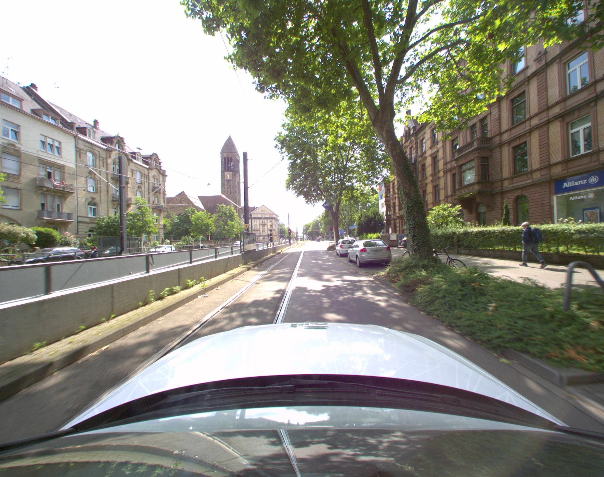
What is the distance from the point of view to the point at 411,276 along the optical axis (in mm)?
5984

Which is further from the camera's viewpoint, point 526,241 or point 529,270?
point 526,241

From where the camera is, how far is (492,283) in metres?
4.70

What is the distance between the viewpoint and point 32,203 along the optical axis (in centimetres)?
2519

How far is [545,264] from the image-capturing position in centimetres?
845

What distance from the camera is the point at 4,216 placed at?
22885 mm

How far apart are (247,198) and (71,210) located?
3068 cm

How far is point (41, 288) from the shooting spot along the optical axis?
974 centimetres

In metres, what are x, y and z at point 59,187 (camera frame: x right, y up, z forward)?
(-30.49, 6.09, 27.87)

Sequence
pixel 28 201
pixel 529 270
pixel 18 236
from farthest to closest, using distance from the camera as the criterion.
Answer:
pixel 28 201 > pixel 18 236 > pixel 529 270

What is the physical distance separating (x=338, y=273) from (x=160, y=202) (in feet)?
164

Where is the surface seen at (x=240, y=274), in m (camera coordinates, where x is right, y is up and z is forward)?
(-2.96, -1.65, 10.16)

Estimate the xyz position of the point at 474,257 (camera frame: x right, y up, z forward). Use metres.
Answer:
(9.06, -1.10, 12.15)

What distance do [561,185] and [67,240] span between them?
48798mm

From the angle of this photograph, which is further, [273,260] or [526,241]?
[273,260]

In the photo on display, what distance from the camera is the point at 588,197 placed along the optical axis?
525 inches

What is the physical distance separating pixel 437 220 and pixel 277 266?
589 inches

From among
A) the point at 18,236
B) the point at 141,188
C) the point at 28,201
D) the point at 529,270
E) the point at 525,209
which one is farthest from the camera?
the point at 141,188

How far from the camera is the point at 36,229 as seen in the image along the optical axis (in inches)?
925

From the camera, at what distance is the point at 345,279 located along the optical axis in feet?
27.6

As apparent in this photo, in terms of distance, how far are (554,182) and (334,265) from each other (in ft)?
50.0

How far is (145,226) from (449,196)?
36.4m

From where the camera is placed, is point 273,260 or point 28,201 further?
point 28,201
